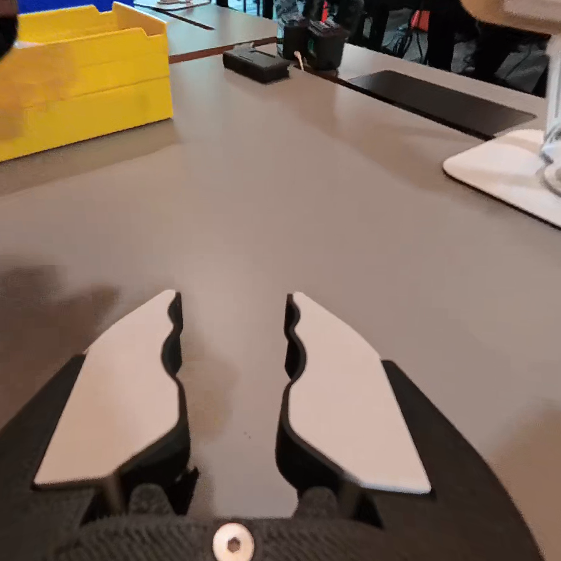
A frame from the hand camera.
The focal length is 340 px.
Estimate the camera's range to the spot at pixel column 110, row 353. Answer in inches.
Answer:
approximately 3.4 in
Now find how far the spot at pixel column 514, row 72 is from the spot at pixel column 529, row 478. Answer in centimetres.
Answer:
approximately 349.6 cm
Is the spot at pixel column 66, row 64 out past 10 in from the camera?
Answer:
yes
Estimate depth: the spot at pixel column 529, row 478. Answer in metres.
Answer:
approximately 0.174 m
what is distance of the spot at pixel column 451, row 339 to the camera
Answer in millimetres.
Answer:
approximately 234 mm
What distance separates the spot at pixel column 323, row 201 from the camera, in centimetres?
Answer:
approximately 34.5 cm
